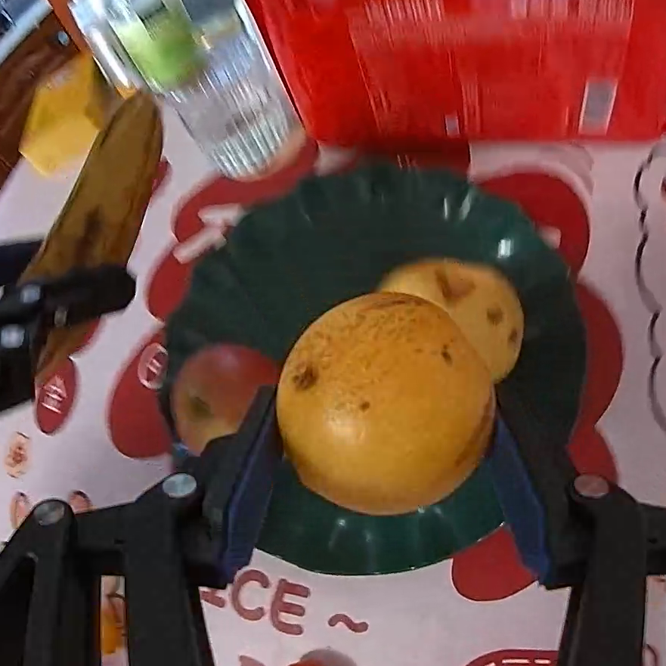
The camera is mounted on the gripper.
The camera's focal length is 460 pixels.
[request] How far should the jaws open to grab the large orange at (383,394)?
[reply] 0.049 meters
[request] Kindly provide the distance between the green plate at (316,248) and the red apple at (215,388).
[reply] 0.118 meters
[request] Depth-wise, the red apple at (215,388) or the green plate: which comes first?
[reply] The red apple
